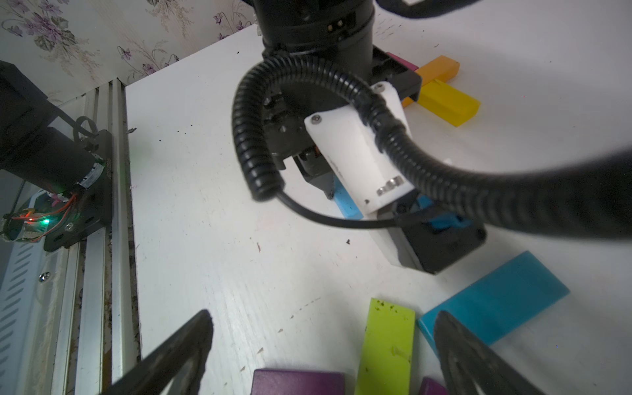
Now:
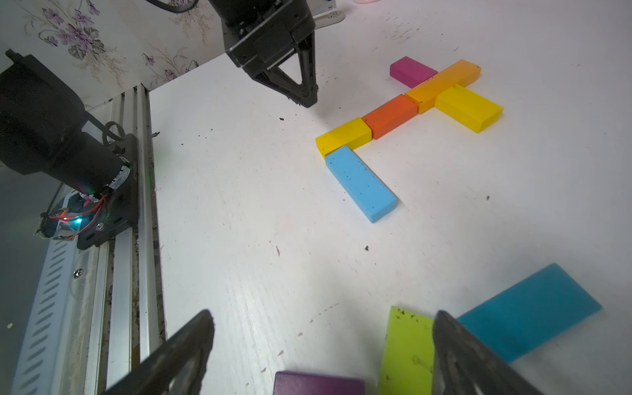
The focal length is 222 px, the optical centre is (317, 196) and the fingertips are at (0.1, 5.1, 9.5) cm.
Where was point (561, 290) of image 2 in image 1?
[533, 276]
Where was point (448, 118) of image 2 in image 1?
[428, 112]
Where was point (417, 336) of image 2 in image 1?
[396, 327]
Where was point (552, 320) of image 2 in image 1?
[525, 304]
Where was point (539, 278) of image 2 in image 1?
[513, 266]
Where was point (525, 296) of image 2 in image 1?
[500, 283]
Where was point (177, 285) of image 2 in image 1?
[153, 285]
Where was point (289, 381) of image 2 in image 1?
[267, 378]
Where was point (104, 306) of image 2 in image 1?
[73, 311]
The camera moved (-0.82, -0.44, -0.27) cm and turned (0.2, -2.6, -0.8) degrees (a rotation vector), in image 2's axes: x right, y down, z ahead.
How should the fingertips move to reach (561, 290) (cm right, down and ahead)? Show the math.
In image 1: (533, 276)
Lens distortion: small
Corrected for the turn = (533, 276) rotated by (-0.2, 2.6, 0.8) degrees = (553, 284)
Shift in x = 553 - 561 = -8 px, too small to triangulate
Depth ~ 14.2 cm
Right of the camera ~ 15.7 cm
Down from the camera ~ 5.6 cm
Offset = (right, down, depth) - fingertips = (15.7, 5.6, 14.2) - (0.1, 5.1, 9.5) = (15.6, 0.5, 4.7) cm
Is that point where the fingertips would close? no
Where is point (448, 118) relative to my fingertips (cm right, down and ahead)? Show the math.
In image 1: (428, 112)
Lens distortion: small
Corrected for the turn = (428, 112) rotated by (-0.2, 2.6, 0.8) degrees = (442, 113)
Shift in x = 442 - 448 = -6 px, too small to triangulate
Depth ~ 25.6 cm
Right of the camera ~ 15.1 cm
Down from the camera ~ -8.3 cm
Offset = (right, down, depth) - fingertips = (15.1, -8.3, 25.6) - (0.1, 5.1, 9.5) = (15.0, -13.4, 16.1) cm
Is that point where the fingertips would close? no
